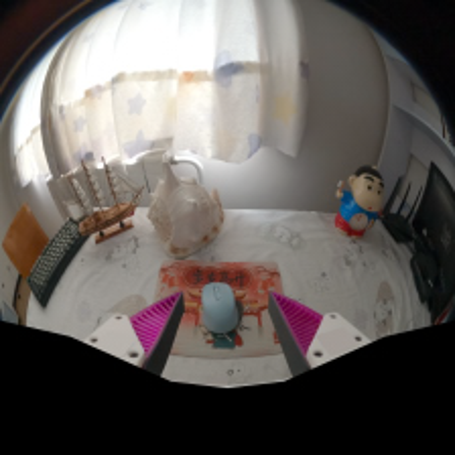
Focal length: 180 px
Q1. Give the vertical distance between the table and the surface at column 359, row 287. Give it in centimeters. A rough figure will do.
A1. Its height is 0 cm.

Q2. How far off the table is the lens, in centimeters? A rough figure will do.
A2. The camera is at 33 cm.

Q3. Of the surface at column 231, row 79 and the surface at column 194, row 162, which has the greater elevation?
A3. The surface at column 231, row 79 is higher.

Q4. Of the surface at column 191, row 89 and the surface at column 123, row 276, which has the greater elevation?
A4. The surface at column 191, row 89 is higher.

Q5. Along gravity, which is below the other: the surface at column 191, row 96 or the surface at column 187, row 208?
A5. The surface at column 187, row 208 is lower.

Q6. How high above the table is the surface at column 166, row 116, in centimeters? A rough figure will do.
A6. It's 24 cm up.

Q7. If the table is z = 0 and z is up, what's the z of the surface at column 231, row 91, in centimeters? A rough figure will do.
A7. Its height is 33 cm.

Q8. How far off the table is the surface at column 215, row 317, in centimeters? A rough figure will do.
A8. It's 5 cm up.

